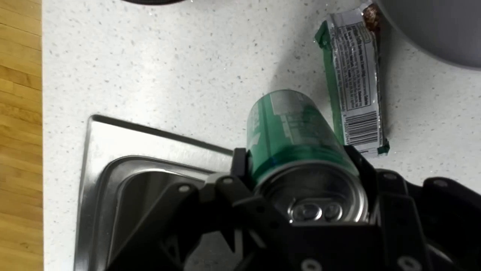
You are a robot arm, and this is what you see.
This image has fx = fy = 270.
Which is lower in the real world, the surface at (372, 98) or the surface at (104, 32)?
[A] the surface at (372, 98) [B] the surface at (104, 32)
B
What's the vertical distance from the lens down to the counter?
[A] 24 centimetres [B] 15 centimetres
A
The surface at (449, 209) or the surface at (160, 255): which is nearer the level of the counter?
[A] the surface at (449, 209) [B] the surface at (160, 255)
A
